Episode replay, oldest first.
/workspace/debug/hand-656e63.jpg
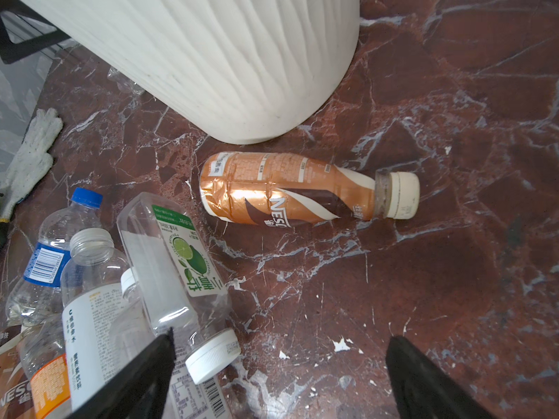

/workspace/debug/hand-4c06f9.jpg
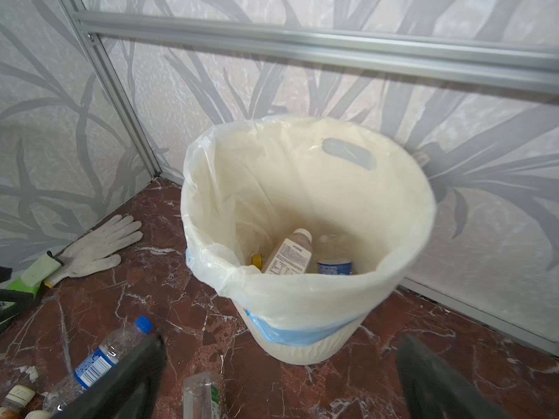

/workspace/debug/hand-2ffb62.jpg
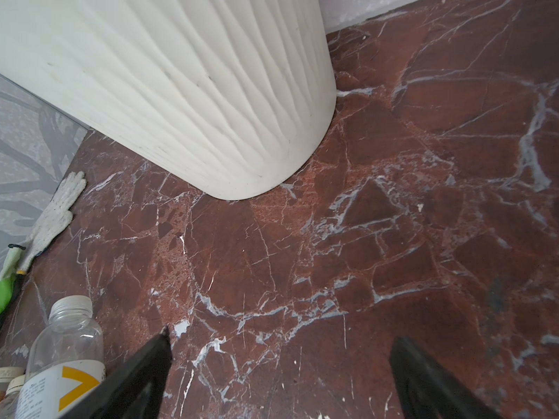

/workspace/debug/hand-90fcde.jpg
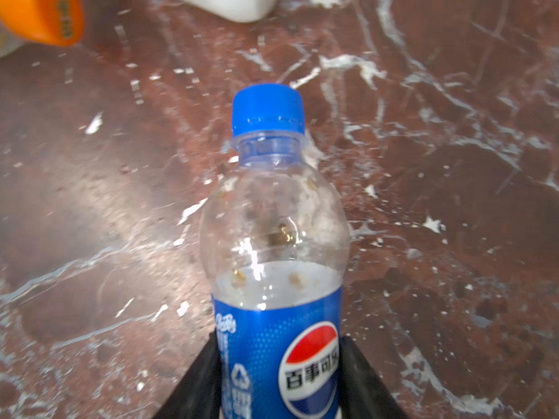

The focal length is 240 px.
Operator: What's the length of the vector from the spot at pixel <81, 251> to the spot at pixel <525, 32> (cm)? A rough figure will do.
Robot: Close to 32 cm.
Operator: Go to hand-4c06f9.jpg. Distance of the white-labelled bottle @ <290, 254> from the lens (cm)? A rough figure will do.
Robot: It's about 38 cm away.
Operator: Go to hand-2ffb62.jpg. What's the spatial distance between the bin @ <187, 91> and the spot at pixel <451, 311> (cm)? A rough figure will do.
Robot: Best guess: 22 cm.
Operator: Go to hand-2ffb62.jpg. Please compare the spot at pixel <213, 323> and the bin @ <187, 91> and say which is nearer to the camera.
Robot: That's the bin @ <187, 91>.
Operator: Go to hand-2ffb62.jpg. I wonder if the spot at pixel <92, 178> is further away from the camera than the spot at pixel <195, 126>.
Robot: Yes.
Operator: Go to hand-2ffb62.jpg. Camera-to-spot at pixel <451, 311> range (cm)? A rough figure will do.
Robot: It's 15 cm away.
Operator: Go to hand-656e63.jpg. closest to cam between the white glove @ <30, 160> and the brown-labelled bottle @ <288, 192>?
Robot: The brown-labelled bottle is closer to the camera.
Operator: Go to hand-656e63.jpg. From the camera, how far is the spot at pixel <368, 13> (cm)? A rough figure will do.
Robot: The camera is 24 cm from the spot at pixel <368, 13>.
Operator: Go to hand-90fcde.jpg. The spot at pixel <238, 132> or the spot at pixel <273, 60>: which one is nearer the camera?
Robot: The spot at pixel <238, 132>, it seems.
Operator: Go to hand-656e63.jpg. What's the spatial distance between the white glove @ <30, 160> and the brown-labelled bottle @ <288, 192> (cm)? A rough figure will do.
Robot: Approximately 56 cm.
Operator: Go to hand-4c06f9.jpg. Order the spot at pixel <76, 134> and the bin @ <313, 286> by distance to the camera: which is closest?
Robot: The bin @ <313, 286> sits closer.
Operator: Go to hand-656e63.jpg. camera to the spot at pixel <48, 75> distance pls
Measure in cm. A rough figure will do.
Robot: Close to 53 cm.
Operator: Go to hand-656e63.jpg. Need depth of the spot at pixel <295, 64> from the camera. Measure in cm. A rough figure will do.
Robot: Approximately 18 cm.
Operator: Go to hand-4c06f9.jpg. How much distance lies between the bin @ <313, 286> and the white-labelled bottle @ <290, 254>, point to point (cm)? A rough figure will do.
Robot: Roughly 21 cm in a straight line.
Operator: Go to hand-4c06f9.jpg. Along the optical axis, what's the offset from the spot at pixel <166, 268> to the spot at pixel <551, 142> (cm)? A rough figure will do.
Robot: Just about -26 cm.
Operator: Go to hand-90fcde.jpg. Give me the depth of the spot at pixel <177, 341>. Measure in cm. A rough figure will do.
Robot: 15 cm or so.
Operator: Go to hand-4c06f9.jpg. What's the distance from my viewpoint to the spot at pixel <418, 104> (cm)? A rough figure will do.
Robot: 32 cm from the camera.
